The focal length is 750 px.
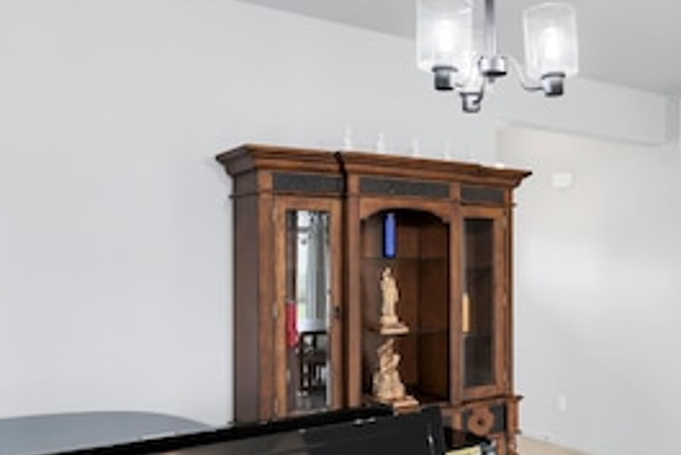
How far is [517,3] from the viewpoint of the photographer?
323 cm

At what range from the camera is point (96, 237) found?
3168 millimetres

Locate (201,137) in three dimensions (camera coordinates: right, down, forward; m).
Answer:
(-0.54, -0.37, 3.38)

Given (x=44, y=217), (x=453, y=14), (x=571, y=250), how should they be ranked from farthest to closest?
(x=571, y=250) > (x=44, y=217) > (x=453, y=14)

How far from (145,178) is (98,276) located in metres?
0.43

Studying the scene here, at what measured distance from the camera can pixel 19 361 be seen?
3.00m

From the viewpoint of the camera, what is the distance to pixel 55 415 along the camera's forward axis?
2.96 m

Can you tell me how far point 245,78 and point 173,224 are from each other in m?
0.73

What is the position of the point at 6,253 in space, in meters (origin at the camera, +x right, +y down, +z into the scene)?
(-1.16, 0.10, 3.02)

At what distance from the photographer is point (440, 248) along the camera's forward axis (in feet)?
11.3

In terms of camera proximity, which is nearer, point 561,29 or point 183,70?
point 561,29

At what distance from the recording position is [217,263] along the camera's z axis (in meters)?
3.37

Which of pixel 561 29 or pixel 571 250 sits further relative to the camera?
pixel 571 250

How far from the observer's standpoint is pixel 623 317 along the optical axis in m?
5.13

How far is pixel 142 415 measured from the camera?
2.85 meters

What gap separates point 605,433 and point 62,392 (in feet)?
12.6

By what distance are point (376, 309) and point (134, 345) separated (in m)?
1.00

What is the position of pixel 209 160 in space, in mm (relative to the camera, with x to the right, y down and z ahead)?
(-515, -273, 3373)

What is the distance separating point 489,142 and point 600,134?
1.01 m

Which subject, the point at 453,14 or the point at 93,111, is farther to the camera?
the point at 93,111

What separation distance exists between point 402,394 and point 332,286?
0.63m

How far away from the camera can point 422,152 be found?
152 inches

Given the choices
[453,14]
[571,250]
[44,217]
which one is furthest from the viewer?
[571,250]
